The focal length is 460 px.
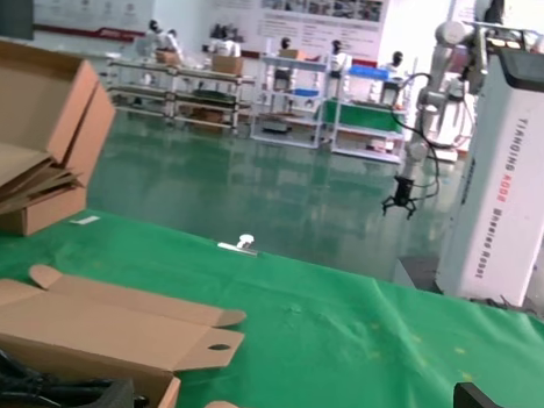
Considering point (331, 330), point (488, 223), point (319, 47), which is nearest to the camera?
point (331, 330)

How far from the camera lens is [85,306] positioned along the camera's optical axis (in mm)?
581

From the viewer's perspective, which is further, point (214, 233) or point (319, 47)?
point (319, 47)

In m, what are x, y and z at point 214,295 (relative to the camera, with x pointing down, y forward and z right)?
(0.135, 0.669, -0.084)

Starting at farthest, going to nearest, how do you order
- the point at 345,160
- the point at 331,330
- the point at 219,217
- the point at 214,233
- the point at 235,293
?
the point at 345,160
the point at 219,217
the point at 214,233
the point at 235,293
the point at 331,330

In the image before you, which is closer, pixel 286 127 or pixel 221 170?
pixel 221 170

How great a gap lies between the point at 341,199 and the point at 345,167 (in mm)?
1243

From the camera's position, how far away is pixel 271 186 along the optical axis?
401.2cm

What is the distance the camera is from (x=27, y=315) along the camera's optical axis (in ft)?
1.663

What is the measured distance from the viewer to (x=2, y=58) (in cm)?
82.0

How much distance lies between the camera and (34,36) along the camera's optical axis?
654.1cm

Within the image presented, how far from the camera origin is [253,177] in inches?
166.25

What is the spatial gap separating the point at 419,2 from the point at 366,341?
19.062ft

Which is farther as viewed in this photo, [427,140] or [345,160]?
[345,160]

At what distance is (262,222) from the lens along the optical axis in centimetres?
316.3

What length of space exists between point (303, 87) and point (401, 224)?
2.870 m

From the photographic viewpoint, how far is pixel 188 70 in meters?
5.713

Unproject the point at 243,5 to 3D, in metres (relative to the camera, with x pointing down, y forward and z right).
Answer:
(-2.577, 5.902, -0.368)

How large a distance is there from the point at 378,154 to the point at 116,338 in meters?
5.384

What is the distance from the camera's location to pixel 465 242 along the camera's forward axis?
1586 millimetres

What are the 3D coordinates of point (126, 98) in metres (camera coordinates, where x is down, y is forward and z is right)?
(-1.449, 6.258, -1.996)

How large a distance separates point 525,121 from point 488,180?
0.214 meters

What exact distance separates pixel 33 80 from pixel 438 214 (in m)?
3.642
